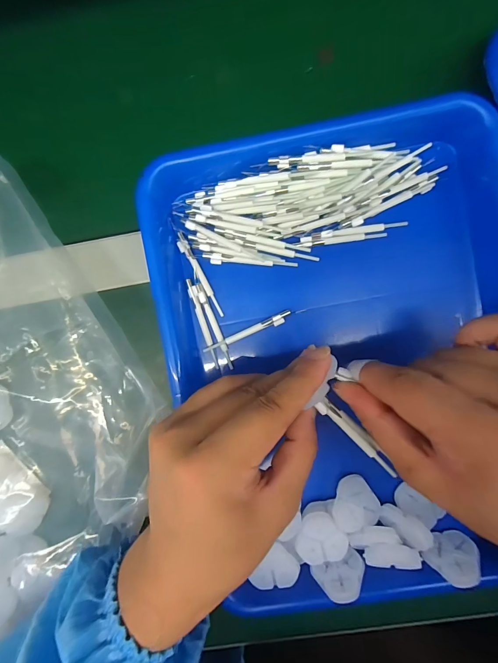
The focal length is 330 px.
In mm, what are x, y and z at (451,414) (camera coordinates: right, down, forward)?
(88, 36, 145)

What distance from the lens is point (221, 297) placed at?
0.839 ft

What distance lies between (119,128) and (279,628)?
3.397 feet

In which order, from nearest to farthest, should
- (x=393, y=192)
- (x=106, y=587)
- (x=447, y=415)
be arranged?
(x=447, y=415), (x=106, y=587), (x=393, y=192)

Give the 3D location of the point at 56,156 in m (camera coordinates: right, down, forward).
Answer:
(-0.507, -0.460, 0.881)

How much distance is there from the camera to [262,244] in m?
0.244

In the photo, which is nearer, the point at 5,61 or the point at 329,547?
the point at 329,547

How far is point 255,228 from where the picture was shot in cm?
23.8

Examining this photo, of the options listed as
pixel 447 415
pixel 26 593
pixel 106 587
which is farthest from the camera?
pixel 26 593

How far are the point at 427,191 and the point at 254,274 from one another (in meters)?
0.138

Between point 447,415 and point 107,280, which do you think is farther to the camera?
point 107,280

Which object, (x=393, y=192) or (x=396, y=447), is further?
(x=393, y=192)

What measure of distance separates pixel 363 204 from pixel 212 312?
134mm

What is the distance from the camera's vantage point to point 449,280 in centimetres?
25.3

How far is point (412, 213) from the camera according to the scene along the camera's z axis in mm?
244

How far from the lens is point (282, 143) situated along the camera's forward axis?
0.764ft

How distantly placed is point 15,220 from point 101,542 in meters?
0.252

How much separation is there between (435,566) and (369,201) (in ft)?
0.855

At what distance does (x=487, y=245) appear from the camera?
23.3 cm

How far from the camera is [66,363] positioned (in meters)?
0.260

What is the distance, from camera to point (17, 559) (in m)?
0.260

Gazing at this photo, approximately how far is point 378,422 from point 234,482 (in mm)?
87

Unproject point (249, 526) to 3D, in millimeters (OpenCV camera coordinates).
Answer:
(0, 95, 163)
